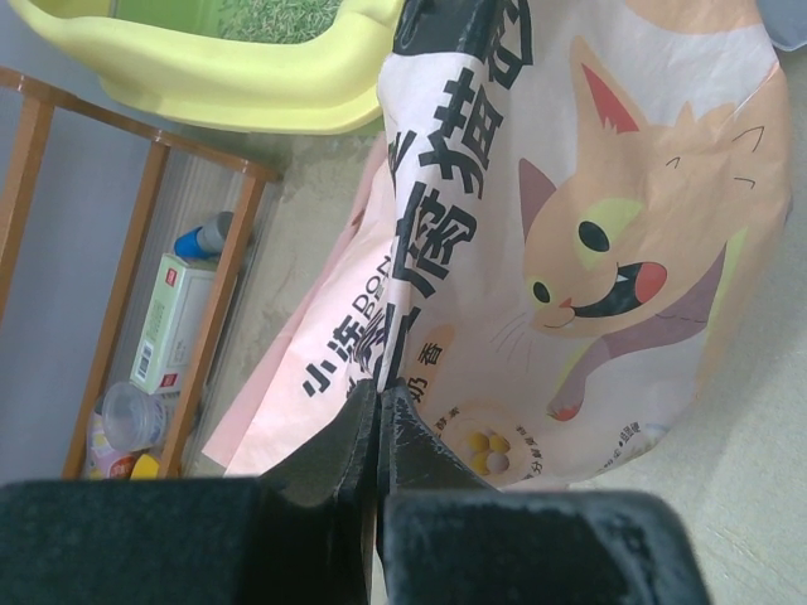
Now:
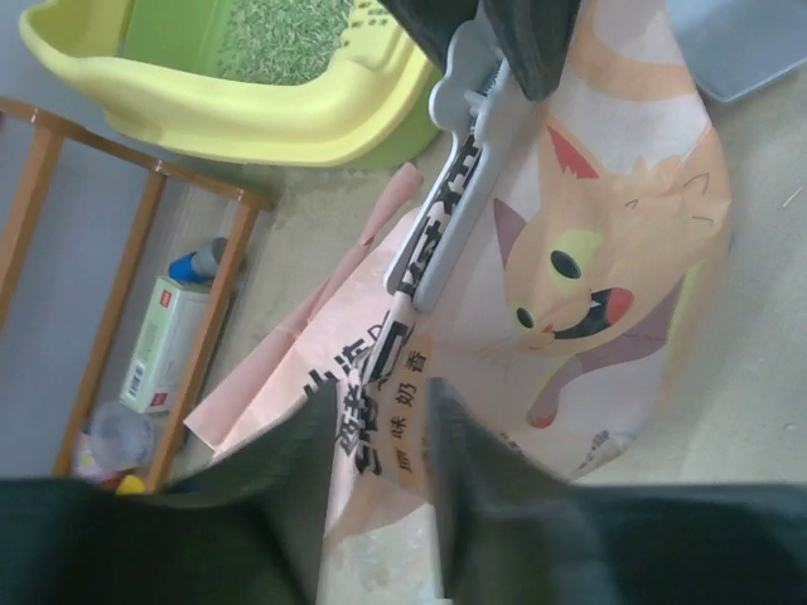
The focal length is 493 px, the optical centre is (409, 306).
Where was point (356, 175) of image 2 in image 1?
[366, 143]
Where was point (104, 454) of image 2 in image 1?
[117, 434]
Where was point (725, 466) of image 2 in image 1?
[772, 461]
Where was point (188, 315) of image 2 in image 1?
[195, 294]
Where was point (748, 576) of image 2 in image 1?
on the gripper
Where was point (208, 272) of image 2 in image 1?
[214, 248]
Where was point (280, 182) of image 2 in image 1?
[287, 151]
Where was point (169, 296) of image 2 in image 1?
[175, 274]
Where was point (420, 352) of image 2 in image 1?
[437, 343]
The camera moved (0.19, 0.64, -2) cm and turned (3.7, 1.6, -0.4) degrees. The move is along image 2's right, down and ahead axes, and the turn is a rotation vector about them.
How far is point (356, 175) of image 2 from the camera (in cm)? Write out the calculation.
Same point in image 1: (366, 143)
Lens distortion: small
Corrected for the turn = (366, 143) rotated by (-3.7, -1.6, 0.4) degrees = (354, 177)
Parallax in x = 354 - 356 = -2 px, too small to triangulate
Depth ≈ 38.8 cm
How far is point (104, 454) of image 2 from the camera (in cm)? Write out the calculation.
Same point in image 1: (117, 434)
Lens distortion: small
Corrected for the turn = (117, 434) rotated by (-3.7, -1.6, 0.4) degrees = (91, 469)
Parallax in y = 469 - 454 = 15 px
Pixels from centre = 469 - 306 = 163 px
Depth = (focal length × move down - pixels from centre × move ahead) / parallax = (493 × 0.64 - 163 × (-2)) / 15 = (315.52 - (-326)) / 15 = 641.52 / 15 = 42.8 cm
